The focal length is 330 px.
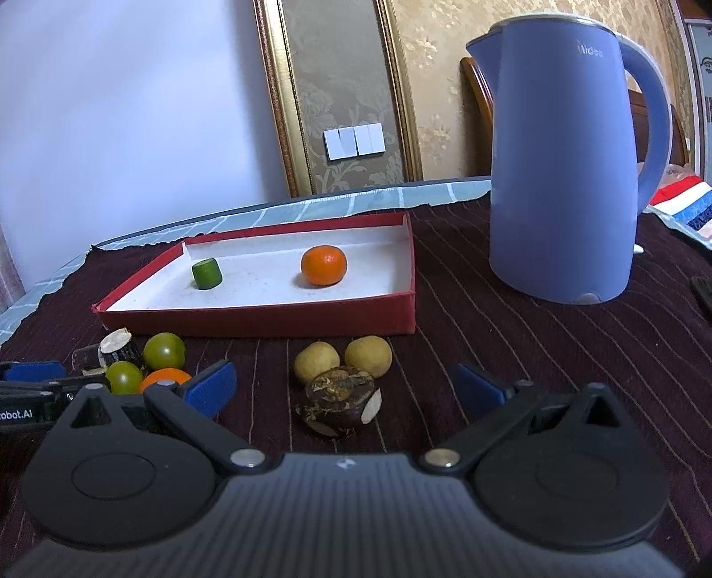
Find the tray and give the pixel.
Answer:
[267, 318]

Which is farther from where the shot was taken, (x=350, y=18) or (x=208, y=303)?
(x=350, y=18)

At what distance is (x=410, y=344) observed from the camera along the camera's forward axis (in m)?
0.22

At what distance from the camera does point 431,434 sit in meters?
0.15

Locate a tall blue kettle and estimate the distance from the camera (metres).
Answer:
(563, 178), 0.192 metres

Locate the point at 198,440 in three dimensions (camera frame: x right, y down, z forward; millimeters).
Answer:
(-32, 34, 61)

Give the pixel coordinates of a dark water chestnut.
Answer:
(341, 398)

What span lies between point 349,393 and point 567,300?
0.622 ft

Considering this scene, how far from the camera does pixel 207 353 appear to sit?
24.5 centimetres

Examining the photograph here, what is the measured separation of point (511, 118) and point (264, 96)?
2.946 ft

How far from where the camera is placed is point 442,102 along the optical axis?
95.7cm

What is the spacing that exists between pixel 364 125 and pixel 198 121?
523 millimetres

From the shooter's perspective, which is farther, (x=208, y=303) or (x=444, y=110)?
(x=444, y=110)

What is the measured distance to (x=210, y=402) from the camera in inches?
3.98

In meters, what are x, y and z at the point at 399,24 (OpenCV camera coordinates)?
(0.177, -0.830, 0.825)

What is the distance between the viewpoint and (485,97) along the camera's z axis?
87.7cm

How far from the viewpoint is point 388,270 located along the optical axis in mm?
320

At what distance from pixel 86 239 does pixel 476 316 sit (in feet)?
4.23

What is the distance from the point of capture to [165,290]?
37.2 centimetres

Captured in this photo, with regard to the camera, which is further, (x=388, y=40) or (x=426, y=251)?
(x=388, y=40)
